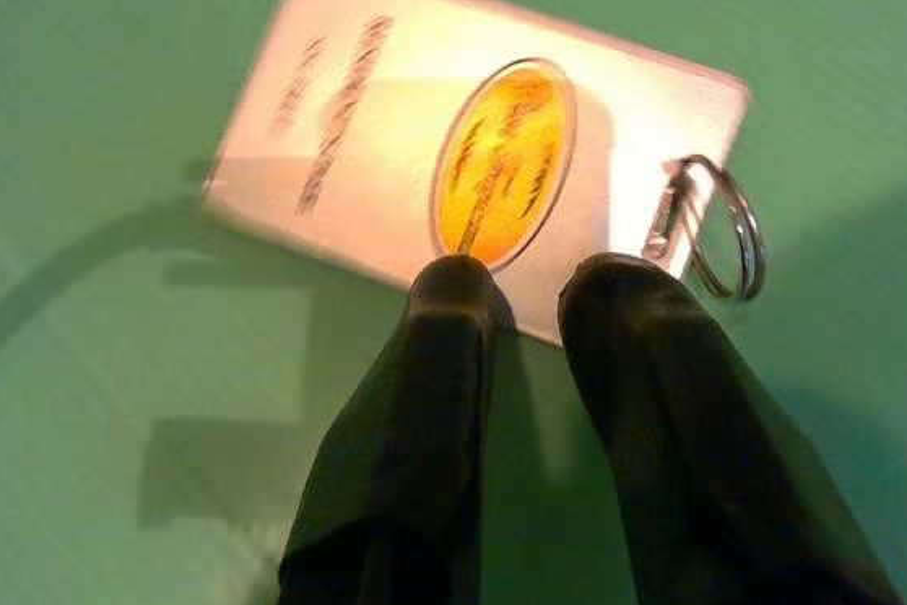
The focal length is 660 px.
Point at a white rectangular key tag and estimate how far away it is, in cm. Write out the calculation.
Position in the image: (470, 142)
Endpoints: (435, 258), (524, 12)
Span in pixels = √((524 − 435)² + (258 − 12)²) = 262 px
Physical span ≈ 4.6 cm
Distance from the camera = focal length × physical span ÷ span in pixels = 660 × 4.6 ÷ 262 = 11.6 cm
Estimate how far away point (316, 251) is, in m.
0.110
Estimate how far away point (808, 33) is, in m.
0.119
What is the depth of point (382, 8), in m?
0.117
